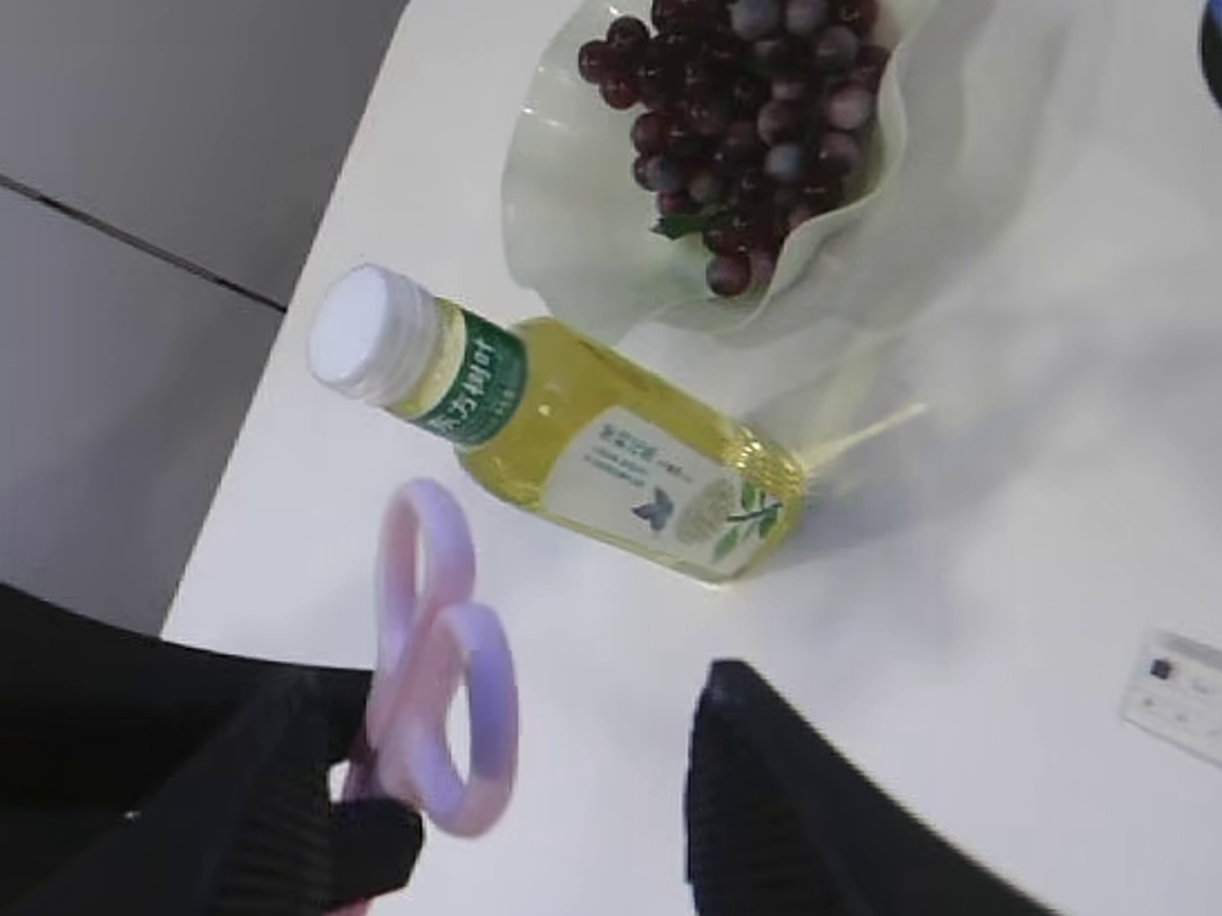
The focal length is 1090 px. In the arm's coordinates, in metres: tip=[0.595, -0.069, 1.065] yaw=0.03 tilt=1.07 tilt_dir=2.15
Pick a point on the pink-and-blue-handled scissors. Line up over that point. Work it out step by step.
Pink-and-blue-handled scissors: pixel (441, 642)
Going straight down, the gripper lands at: (1174, 839)
Error right in the image ≈ -0.032 m
Error up in the image ≈ 0.016 m
Image right, in the arm's axes = (cos(yaw), sin(yaw)) = (cos(0.03), sin(0.03)) = (1.000, 0.030)
Image up, in the arm's axes = (-sin(yaw), cos(yaw)) = (-0.030, 1.000)
Move = error right × image right + error up × image up = -0.032 × (1.000, 0.030) + 0.016 × (-0.030, 1.000) = (-0.032, 0.015) m
Goal = tip + move = (0.595, -0.069) + (-0.032, 0.015) = (0.563, -0.054) m
Length of the move = √((-0.032)² + 0.015²) = 0.035 m
Lined up before moving (within 0.02 m)? 0.035 ≥ 0.02, so no
